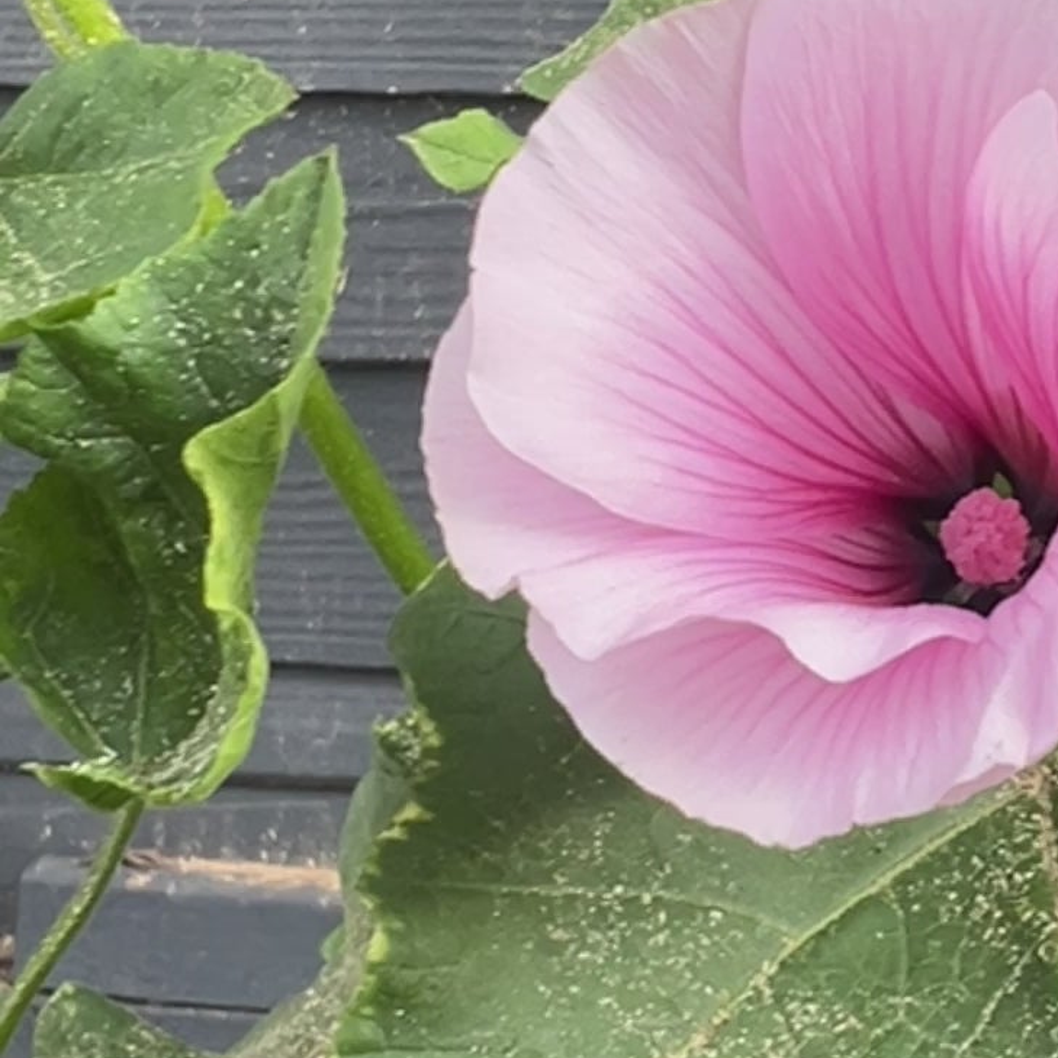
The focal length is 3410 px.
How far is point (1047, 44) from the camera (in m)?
0.302
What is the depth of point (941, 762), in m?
0.297
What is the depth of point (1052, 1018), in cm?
35.0
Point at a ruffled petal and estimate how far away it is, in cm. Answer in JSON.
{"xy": [671, 306], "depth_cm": 32.1}
